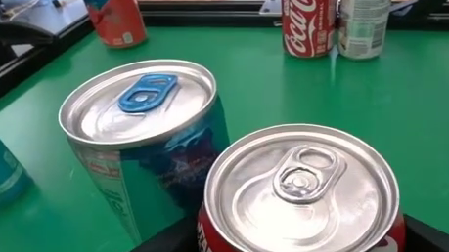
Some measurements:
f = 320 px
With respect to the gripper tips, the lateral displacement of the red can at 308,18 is three centimetres to the right.
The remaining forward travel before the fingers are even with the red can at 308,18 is thirty-one centimetres.
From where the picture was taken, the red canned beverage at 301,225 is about eight centimetres away.
